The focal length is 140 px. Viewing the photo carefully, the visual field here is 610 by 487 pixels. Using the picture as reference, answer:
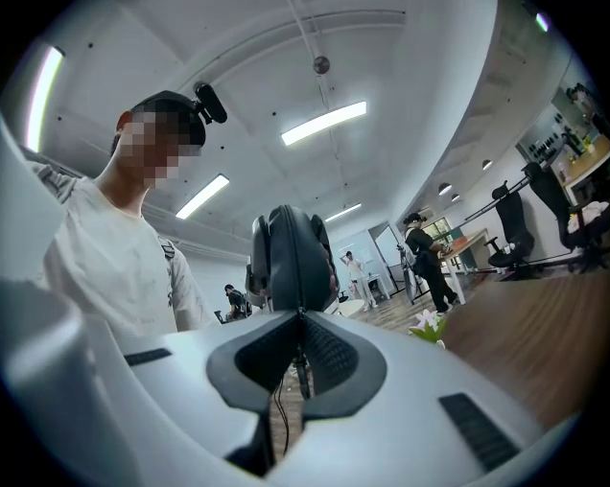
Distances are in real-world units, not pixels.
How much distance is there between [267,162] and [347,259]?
10.802ft

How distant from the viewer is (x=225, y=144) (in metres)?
1.997

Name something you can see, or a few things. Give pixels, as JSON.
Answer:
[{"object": "case", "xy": [292, 262]}]

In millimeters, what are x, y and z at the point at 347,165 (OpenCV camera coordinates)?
(1151, -2096, 3502)

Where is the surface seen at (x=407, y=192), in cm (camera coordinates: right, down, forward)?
(273.2, -135.4, 326.2)

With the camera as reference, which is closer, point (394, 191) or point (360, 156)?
point (360, 156)

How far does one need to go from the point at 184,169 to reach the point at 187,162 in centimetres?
17.1

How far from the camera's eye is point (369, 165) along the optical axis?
3701mm

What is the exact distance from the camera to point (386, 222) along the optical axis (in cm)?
478.9

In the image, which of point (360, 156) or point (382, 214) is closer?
point (360, 156)

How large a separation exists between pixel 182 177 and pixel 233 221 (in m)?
2.146

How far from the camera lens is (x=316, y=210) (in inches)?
208.00

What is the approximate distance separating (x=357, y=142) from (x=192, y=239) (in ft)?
15.740

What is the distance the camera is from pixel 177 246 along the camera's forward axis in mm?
2658

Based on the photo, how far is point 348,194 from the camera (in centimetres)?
489.5

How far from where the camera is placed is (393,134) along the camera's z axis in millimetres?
2505

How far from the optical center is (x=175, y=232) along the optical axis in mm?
2765

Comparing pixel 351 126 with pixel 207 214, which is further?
pixel 207 214
